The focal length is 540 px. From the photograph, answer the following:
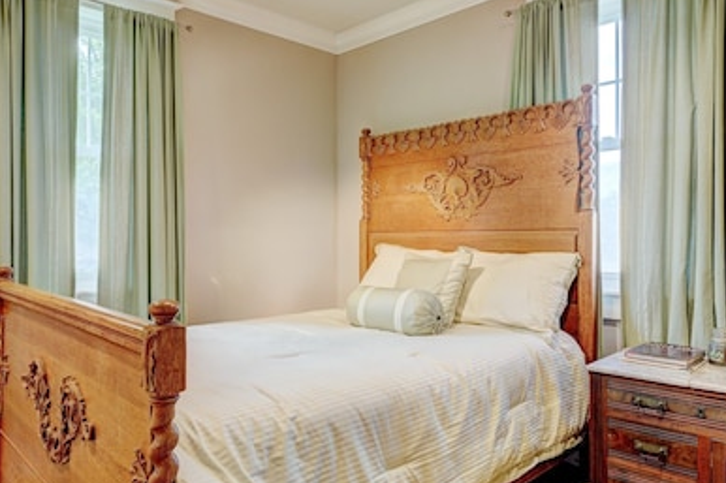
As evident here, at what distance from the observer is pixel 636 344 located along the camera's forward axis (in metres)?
2.53

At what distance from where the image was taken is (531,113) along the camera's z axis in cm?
291

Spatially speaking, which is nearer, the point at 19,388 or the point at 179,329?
the point at 179,329

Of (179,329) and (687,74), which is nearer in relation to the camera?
(179,329)

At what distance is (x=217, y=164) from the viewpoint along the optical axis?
345 cm

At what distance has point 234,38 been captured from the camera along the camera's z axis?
355cm

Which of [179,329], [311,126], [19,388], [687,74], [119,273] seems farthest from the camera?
[311,126]

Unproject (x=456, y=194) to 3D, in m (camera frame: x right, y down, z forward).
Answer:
(0.55, -0.28, 3.23)

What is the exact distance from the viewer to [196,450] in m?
1.30

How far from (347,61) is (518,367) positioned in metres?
2.80

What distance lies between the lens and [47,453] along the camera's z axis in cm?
173

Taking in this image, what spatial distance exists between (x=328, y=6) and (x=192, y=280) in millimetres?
1978

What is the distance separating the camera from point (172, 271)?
10.2 feet

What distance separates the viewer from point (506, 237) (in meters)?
2.99

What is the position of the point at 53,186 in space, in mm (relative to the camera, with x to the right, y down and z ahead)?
(-1539, -270, 2693)

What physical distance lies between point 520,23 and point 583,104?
2.19 feet

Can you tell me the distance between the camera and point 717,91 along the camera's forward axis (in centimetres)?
230

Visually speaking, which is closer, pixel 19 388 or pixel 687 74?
pixel 19 388

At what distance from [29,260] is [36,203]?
27 centimetres

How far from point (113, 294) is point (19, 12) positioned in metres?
1.45

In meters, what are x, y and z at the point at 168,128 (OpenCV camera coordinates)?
(-1.12, -0.65, 3.12)

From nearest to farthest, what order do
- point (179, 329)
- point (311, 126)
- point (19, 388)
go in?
point (179, 329) < point (19, 388) < point (311, 126)

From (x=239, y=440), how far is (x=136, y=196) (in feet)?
6.73
